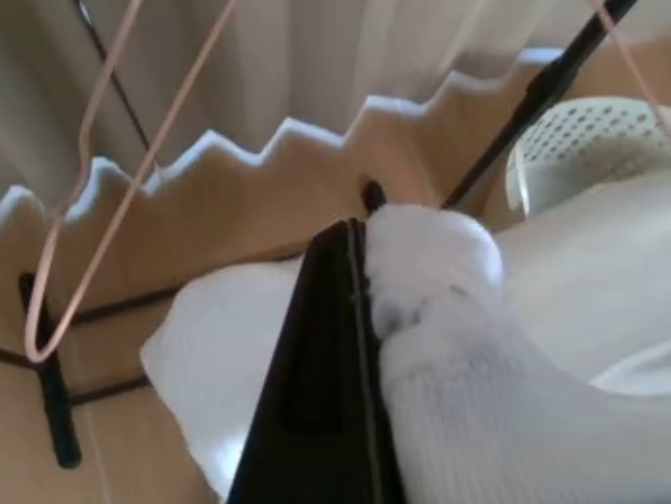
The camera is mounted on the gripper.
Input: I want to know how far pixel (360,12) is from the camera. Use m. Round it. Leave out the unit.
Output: 1.1
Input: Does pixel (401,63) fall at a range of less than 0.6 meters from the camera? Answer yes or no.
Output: no
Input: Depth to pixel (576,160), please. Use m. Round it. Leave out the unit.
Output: 1.4
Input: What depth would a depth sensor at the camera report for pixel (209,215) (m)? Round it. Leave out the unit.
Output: 1.4
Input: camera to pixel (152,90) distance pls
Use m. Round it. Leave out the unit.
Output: 1.1
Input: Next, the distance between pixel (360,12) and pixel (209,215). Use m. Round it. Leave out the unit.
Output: 0.6
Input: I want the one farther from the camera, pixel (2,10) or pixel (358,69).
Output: pixel (358,69)
